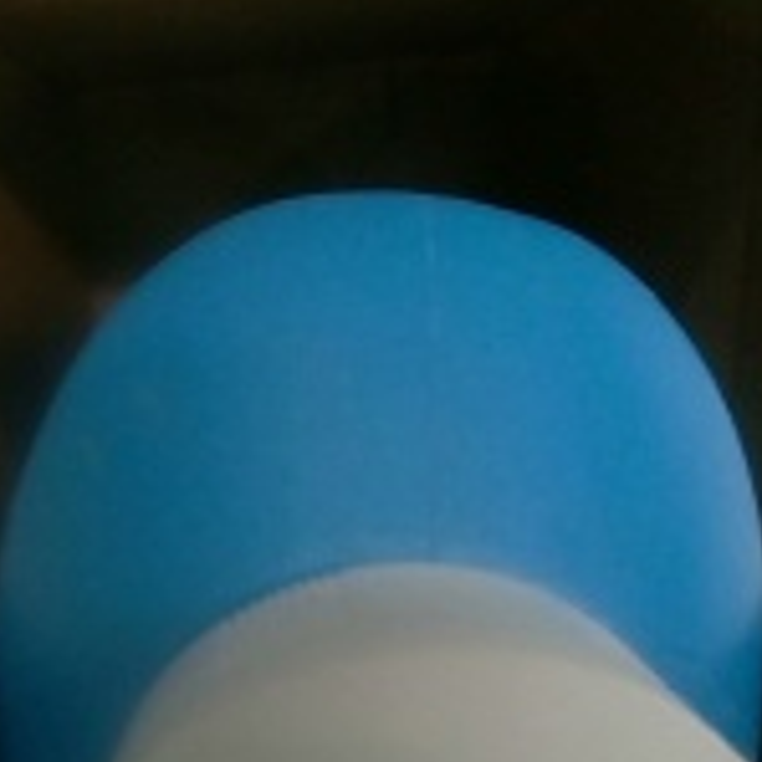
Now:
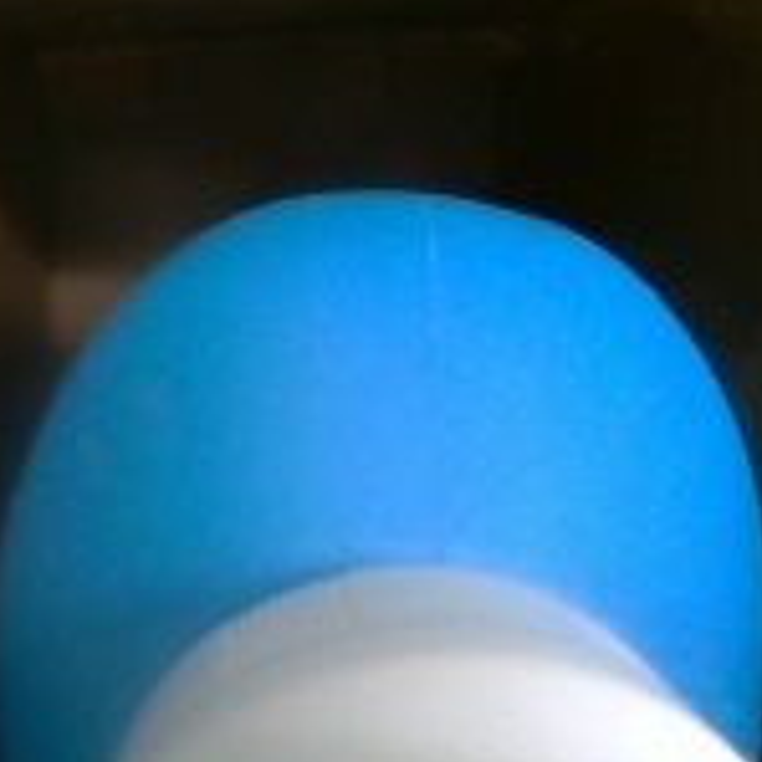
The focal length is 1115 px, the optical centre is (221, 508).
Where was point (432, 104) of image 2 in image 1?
[432, 122]
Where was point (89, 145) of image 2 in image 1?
[126, 173]
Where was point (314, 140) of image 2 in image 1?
[327, 159]
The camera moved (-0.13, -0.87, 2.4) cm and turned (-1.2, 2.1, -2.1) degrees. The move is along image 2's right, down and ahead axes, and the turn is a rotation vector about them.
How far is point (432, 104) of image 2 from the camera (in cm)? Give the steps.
In image 1: (432, 122)
Lens distortion: small
With the camera's turn undone = (432, 122) rotated by (1.2, -2.1, 2.1) degrees = (406, 106)
Parallax in x = 406 - 432 = -26 px
Pixels from centre = 406 - 221 = 185 px
Depth = (focal length × move right - pixels from centre × move ahead) / parallax = (1115 × (-0.13) - 185 × 2.4) / (-26) = (-144.95 - 444) / (-26) = -588.95 / (-26) = 22.7 cm
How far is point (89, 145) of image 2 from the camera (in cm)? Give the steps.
In image 1: (126, 173)
Lens distortion: small
With the camera's turn undone = (126, 173) rotated by (1.2, -2.1, 2.1) degrees = (97, 142)
Parallax in x = 97 - 89 = 8 px, too small to triangulate
Depth ≈ 22.5 cm
